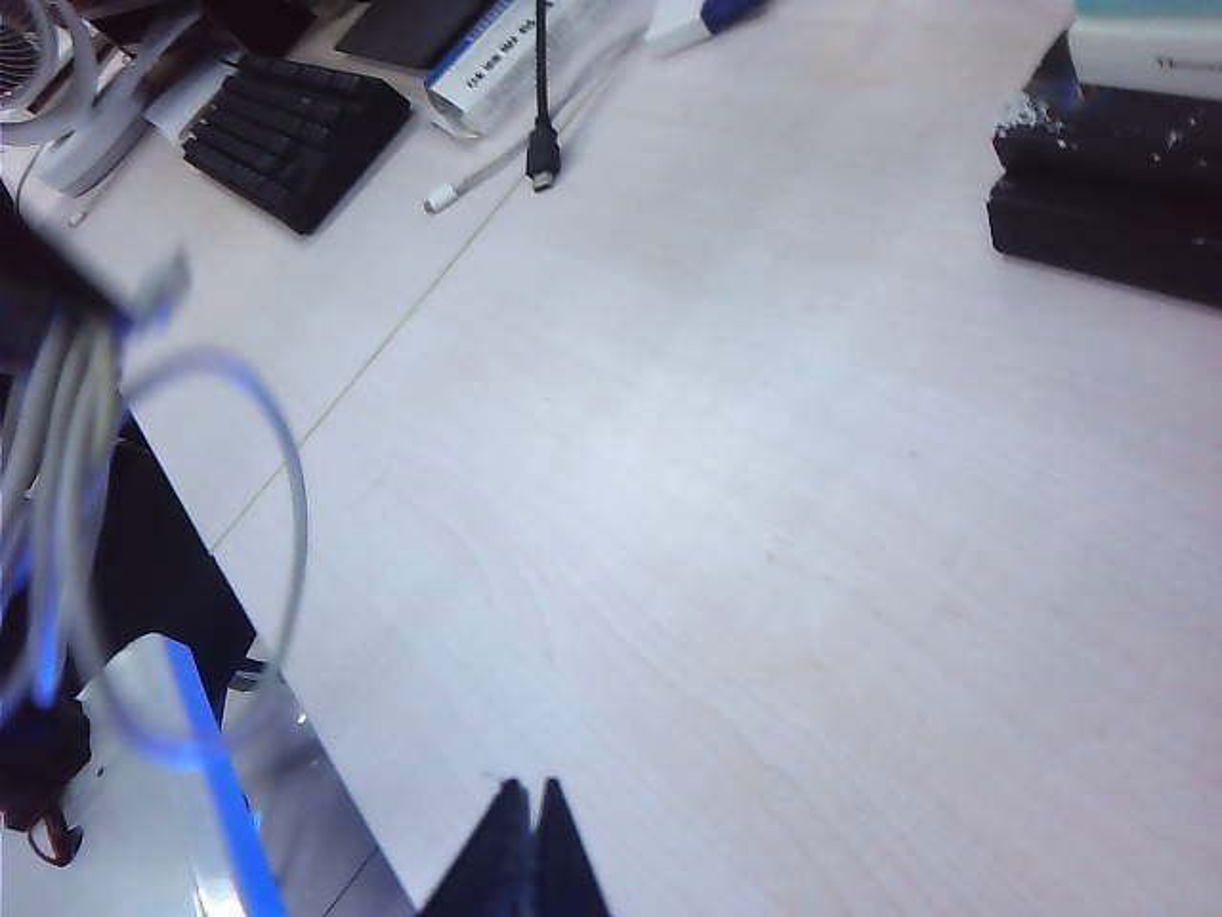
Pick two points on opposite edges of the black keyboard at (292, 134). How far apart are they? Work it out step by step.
True span: about 13.3 cm
Opposite edges: (249, 199), (335, 71)
Span in the image = sqrt((335 - 249)^2 + (199 - 71)^2) = 154 px
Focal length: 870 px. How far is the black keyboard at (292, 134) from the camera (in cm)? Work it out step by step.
Distance from the camera = focal length * true span / span in the image = 870 * 13.3 / 154 = 75.1 cm
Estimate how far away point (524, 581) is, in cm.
37.6
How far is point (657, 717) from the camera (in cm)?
30.7
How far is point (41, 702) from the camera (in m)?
0.46
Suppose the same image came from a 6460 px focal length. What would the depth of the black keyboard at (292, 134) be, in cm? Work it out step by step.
Distance from the camera = focal length * true span / span in the image = 6460 * 13.3 / 154 = 557.9 cm
